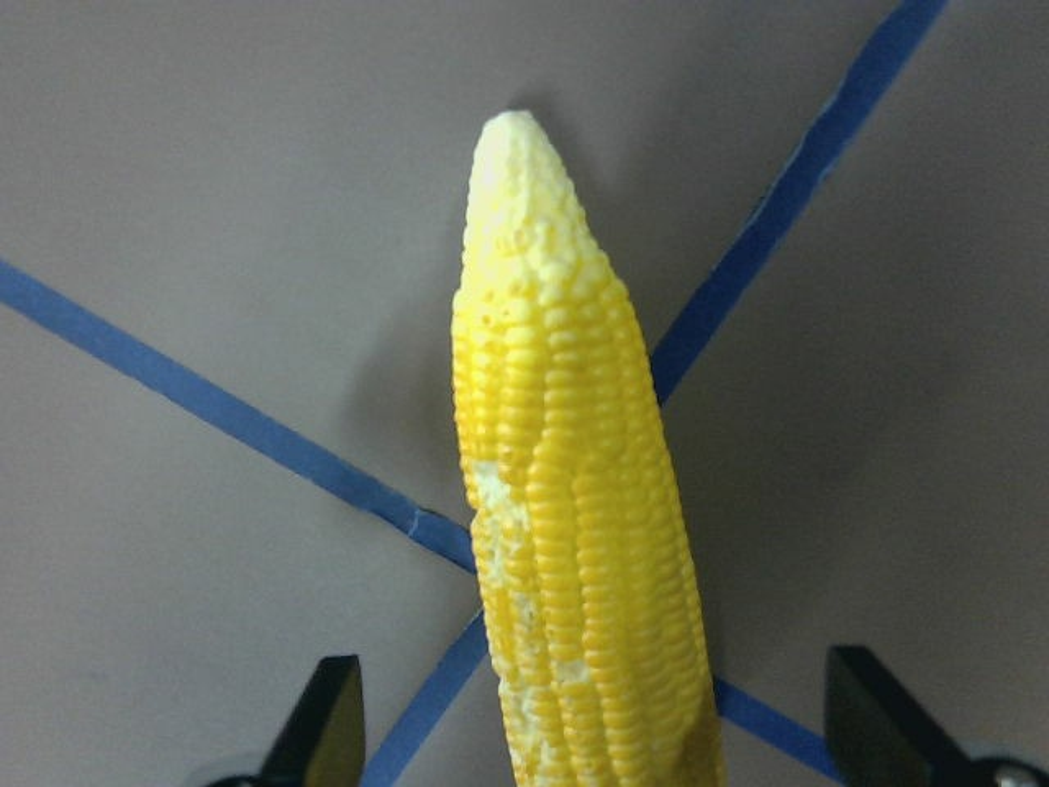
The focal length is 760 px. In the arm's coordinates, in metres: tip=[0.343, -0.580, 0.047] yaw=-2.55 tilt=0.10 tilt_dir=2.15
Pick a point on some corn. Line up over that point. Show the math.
Corn: at (581, 541)
Going straight down, the gripper lands at: (587, 669)
Offset right in the picture ≈ -0.001 m
Offset up in the picture ≈ 0.029 m
Picture right, in the arm's axes = (cos(yaw), sin(yaw)) = (cos(-2.55), sin(-2.55)) = (-0.830, -0.558)
Picture up, in the arm's axes = (-sin(yaw), cos(yaw)) = (0.558, -0.830)
Move = offset right × picture right + offset up × picture up = -0.001 × (-0.830, -0.558) + 0.029 × (0.558, -0.830) = (0.017, -0.024) m
Target = tip + move = (0.343, -0.580) + (0.017, -0.024) = (0.360, -0.604) m
Distance to move = √(0.017² + (-0.024)²) = 0.029 m
Already lined up (within 0.02 m)? 0.029 ≥ 0.02, so no
